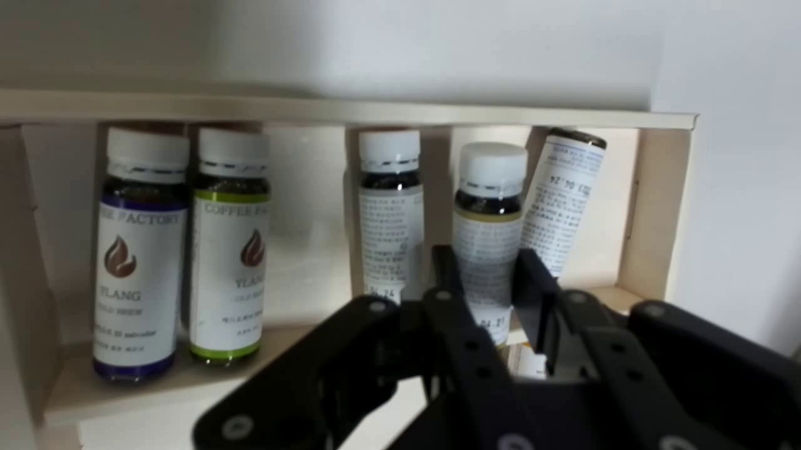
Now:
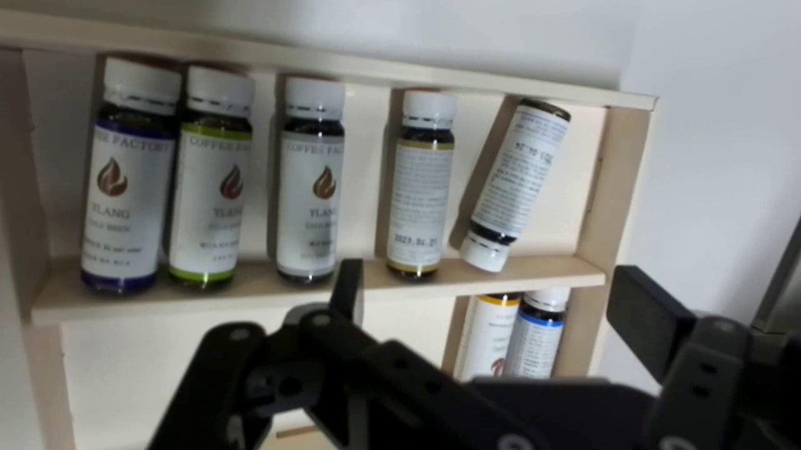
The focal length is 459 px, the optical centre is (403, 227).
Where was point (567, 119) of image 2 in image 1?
[603, 146]
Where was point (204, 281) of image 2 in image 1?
[228, 359]
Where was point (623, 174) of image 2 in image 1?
[665, 197]
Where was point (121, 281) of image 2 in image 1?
[137, 369]
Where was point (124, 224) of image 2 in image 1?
[135, 306]
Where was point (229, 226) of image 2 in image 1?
[252, 296]
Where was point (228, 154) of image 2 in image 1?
[246, 219]
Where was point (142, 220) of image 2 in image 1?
[155, 300]
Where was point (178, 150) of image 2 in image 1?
[192, 220]
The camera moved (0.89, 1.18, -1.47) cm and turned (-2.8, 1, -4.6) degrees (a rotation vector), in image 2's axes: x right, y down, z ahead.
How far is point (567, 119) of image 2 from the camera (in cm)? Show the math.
Match in image 1: (603, 146)
Lens distortion: small
Without the rotation = (603, 146) rotated by (2.8, -1, 4.6) degrees = (602, 139)
Disparity in x = 602 - 567 = 35 px
Pixels from centre = 602 - 403 = 199 px
Depth = (focal length * move right - pixels from centre * move ahead) / disparity = (459 * 0.89 - 199 * (-1.47)) / 35 = (408.51 - (-292.53)) / 35 = 701.04 / 35 = 20.0 cm
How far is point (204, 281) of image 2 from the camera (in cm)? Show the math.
Match in image 1: (228, 359)
Lens distortion: small
Without the rotation = (228, 359) rotated by (2.8, -1, 4.6) degrees = (212, 321)
Disparity in y = 321 - 281 = 40 px
Pixels from centre = 321 - 227 = 94 px
Depth = (focal length * move down - pixels from centre * move ahead) / disparity = (459 * 1.18 - 94 * (-1.47)) / 40 = (541.62 - (-138.18)) / 40 = 679.8 / 40 = 17.0 cm
